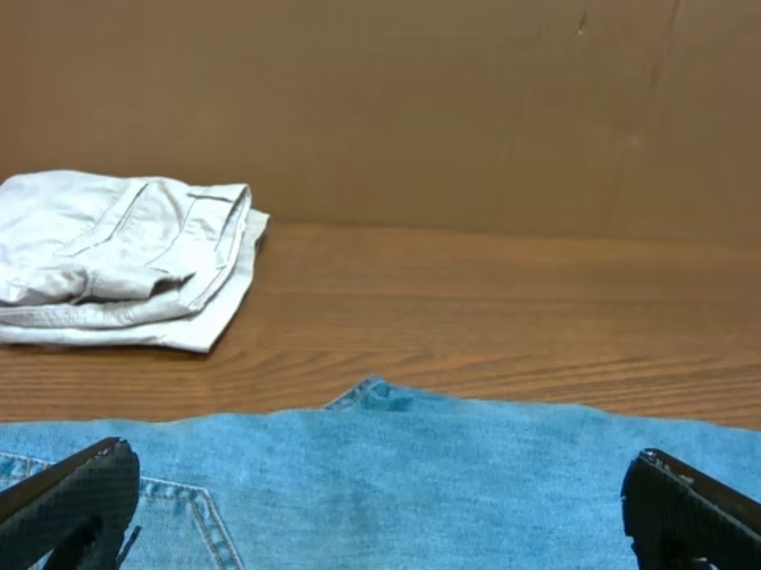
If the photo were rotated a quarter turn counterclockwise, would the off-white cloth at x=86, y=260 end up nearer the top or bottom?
bottom

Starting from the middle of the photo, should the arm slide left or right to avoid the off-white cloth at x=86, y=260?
right

